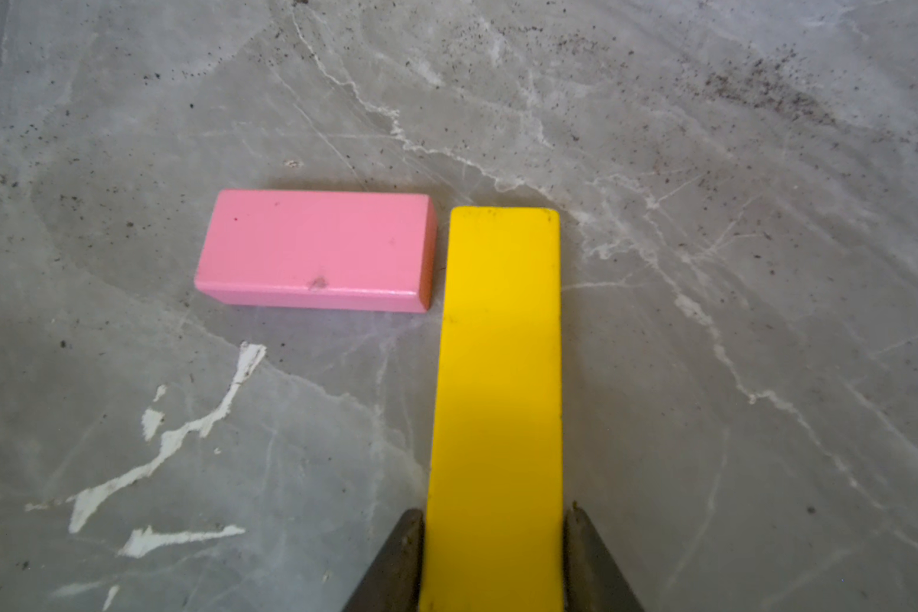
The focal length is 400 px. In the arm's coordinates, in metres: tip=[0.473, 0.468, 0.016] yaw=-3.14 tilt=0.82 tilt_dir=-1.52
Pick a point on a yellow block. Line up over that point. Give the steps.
Yellow block: pixel (493, 513)
Going straight down, the gripper lands at: (485, 532)
Offset right in the image ≈ 0.002 m
Offset up in the image ≈ 0.005 m
Image right, in the arm's axes = (cos(yaw), sin(yaw)) = (cos(-3.14), sin(-3.14)) = (-1.000, -0.002)
Image up, in the arm's axes = (-sin(yaw), cos(yaw)) = (0.002, -1.000)
Move = offset right · image right + offset up · image up = 0.002 · (-1.000, -0.002) + 0.005 · (0.002, -1.000) = (-0.002, -0.005) m
Goal = tip + move = (0.473, 0.468) + (-0.002, -0.005) = (0.471, 0.463) m
Length of the move = √((-0.002)² + (-0.005)²) = 0.005 m
Lined up to begin with (within 0.02 m)? 0.005 < 0.02, so yes
